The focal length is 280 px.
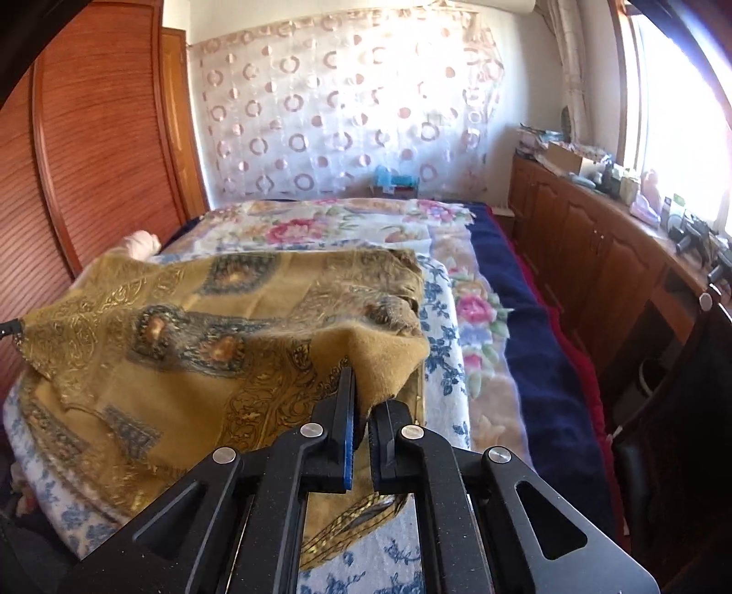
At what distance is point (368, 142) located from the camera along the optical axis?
1.78 m

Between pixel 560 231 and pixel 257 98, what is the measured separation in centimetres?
218.9

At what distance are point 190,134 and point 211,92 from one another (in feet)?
1.27

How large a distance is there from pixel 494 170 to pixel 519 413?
6.260ft

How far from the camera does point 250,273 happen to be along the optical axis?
33.9 centimetres

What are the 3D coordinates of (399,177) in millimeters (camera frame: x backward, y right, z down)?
(-1832, 291, -888)

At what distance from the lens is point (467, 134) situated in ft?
5.24

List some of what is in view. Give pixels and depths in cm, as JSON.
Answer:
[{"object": "navy blanket", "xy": [526, 320], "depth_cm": 64.0}, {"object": "blue-flowered bedspread", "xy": [439, 320], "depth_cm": 27.8}, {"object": "garment", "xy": [183, 329], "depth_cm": 25.6}, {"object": "wooden cabinet", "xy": [595, 256], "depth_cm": 90.8}]

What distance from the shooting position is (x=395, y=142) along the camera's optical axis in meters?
1.75

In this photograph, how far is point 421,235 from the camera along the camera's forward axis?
1.05 metres

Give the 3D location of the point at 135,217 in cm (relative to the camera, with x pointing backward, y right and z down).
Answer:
(-90.8, -97.6, -37.5)

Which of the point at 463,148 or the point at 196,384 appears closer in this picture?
the point at 196,384

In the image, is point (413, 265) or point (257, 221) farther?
point (257, 221)

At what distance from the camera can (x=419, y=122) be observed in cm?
163.1

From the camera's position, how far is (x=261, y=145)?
182.9cm

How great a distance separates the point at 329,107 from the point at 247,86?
0.67 metres

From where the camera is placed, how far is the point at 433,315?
284 millimetres

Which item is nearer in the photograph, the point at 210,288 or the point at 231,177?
the point at 210,288
